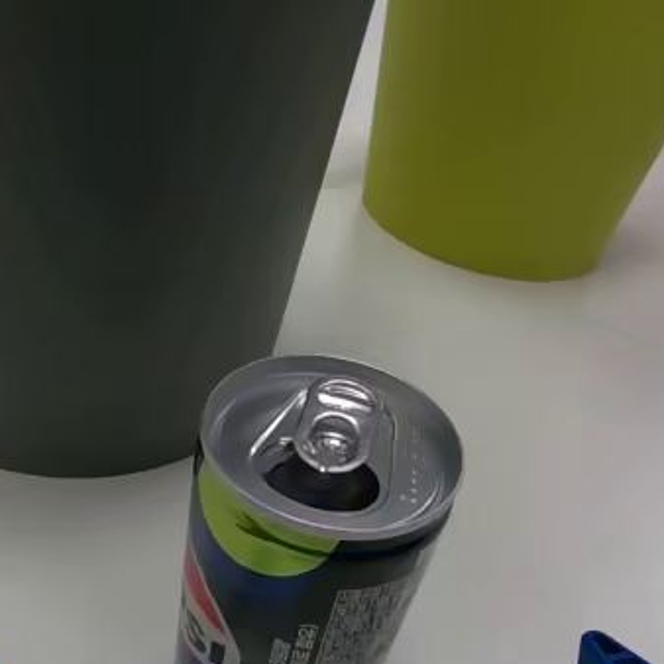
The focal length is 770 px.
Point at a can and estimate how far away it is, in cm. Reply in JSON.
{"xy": [313, 521], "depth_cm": 13.6}
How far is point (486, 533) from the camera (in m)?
0.28
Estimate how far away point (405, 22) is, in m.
0.40
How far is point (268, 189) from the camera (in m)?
0.22
